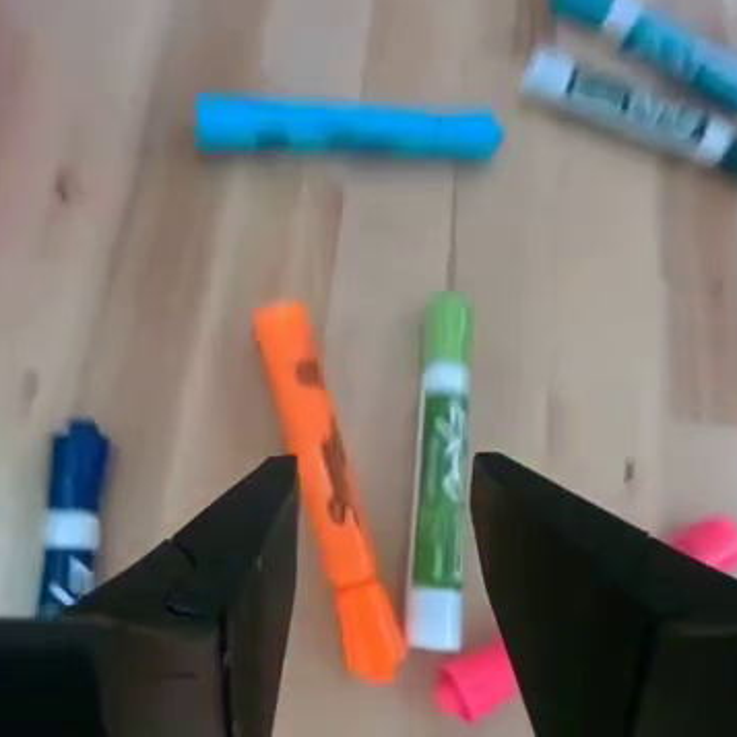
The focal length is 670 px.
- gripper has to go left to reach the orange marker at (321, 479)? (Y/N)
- Y
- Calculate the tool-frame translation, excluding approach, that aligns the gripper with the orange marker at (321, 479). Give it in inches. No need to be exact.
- left by 1 in, down by 2 in
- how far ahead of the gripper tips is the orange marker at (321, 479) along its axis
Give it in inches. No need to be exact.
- 4 in
